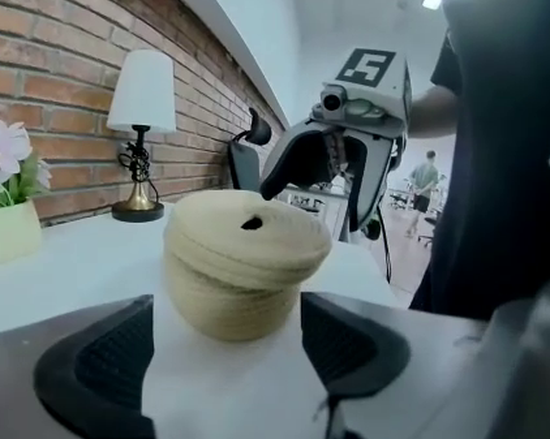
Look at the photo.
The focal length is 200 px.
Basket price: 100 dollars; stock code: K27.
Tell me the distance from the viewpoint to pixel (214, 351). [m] Maybe 0.16 meters.
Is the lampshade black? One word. No
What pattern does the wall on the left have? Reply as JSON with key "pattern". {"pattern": "brick"}
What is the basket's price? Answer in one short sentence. The basket's price is 100 dollars.
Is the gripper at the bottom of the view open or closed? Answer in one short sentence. The gripper is open.
